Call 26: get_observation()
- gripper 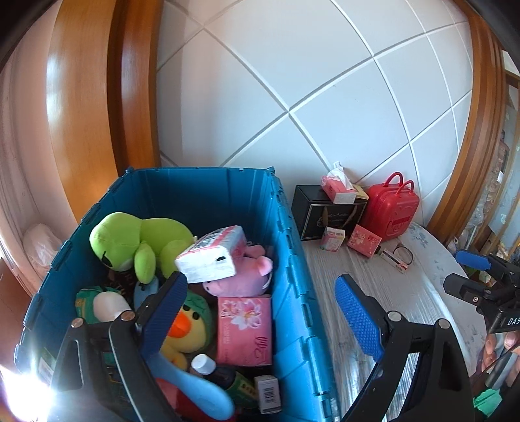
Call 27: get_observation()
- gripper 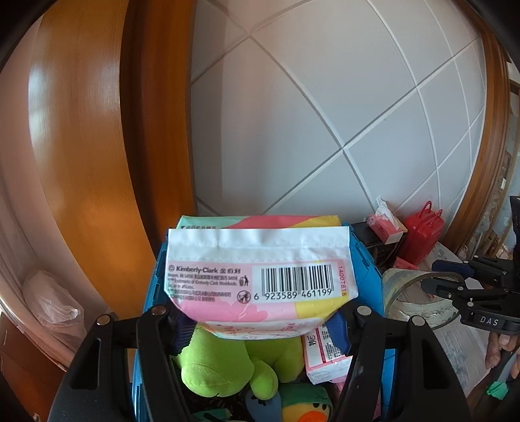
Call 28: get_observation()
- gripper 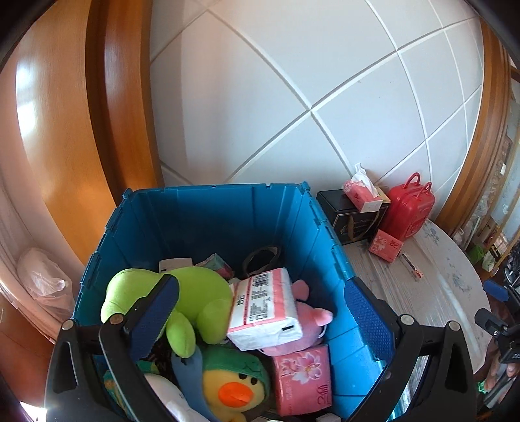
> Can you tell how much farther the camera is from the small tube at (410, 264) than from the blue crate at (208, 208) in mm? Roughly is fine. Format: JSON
{"value_mm": 194}
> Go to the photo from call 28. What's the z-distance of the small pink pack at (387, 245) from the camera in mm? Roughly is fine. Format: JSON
{"value_mm": 633}
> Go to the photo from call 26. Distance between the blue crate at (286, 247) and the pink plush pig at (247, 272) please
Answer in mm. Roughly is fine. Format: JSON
{"value_mm": 81}
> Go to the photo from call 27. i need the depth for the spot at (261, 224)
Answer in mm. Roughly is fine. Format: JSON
{"value_mm": 88}
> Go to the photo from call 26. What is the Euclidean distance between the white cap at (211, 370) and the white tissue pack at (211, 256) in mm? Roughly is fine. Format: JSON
{"value_mm": 167}
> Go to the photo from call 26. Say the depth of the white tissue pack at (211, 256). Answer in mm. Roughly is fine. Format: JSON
{"value_mm": 283}
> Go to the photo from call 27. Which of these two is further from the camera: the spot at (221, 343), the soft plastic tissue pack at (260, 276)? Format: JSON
{"value": "spot at (221, 343)"}
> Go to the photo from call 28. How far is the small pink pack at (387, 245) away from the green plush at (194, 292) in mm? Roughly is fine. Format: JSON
{"value_mm": 682}
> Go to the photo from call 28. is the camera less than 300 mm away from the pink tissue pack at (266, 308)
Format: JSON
{"value": true}
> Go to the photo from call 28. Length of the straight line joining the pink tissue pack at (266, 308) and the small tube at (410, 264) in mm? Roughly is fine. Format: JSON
{"value_mm": 741}
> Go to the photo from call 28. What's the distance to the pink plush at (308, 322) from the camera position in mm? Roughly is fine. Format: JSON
{"value_mm": 261}
